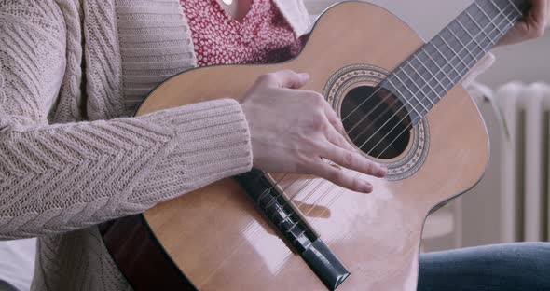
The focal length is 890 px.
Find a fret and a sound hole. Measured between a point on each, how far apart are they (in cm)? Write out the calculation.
Fret: at (428, 76), depth ≈ 100.0 cm
Sound hole: at (376, 121), depth ≈ 94.1 cm
Offset in the image plane ≈ 8.3 cm
Depth offset = 100.0 - 94.1 = 5.9 cm
Distance = sqrt(offset in the image plane^2 + depth offset^2) = sqrt(8.3^2 + 5.9^2) = 10.2 cm
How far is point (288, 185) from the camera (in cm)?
84.5
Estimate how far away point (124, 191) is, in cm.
75.4
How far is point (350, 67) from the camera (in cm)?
95.3
